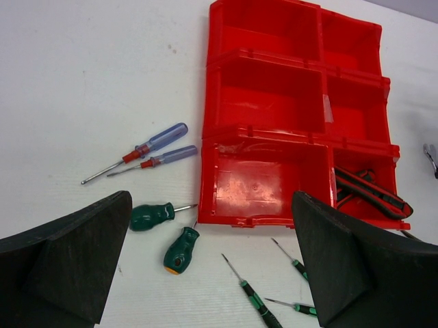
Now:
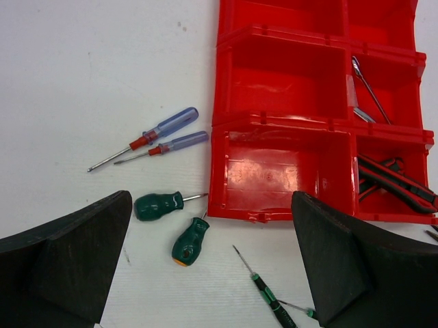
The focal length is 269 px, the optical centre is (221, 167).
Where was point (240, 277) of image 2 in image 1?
[229, 285]
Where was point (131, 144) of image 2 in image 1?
[123, 157]
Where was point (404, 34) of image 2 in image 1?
[370, 60]
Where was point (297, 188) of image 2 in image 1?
[280, 197]
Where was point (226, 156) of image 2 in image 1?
[216, 166]
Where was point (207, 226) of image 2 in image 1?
[197, 235]
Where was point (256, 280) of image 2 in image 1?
[244, 286]
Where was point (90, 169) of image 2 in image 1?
[84, 182]
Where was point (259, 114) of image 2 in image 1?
[245, 127]
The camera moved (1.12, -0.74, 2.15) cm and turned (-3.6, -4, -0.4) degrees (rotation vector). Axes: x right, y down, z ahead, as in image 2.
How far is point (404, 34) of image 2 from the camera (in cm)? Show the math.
Match in image 1: (370, 60)
Lens distortion: small
Without the rotation = (370, 60) rotated by (3.6, 4, 0.4) degrees = (401, 36)
Shift in x = 401 - 404 = -3 px, too small to triangulate
Depth by eye ≈ 45.6 cm
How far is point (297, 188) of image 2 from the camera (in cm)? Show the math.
Match in image 1: (280, 197)
Lens distortion: small
Without the rotation = (280, 197) rotated by (3.6, 4, 0.4) degrees = (300, 181)
Shift in y = 181 - 188 = -7 px, too small to triangulate
Depth by eye ≈ 39.0 cm
